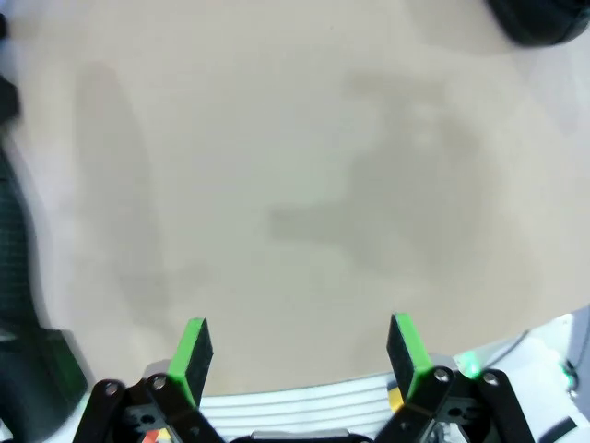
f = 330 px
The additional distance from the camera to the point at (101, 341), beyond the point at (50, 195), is 5.3 centimeters.
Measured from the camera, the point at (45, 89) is 27.8 centimeters away.
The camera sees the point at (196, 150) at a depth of 28.2 centimeters.
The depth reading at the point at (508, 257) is 27.6 centimeters.
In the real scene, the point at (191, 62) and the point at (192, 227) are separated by 15.2 centimeters, point to point.
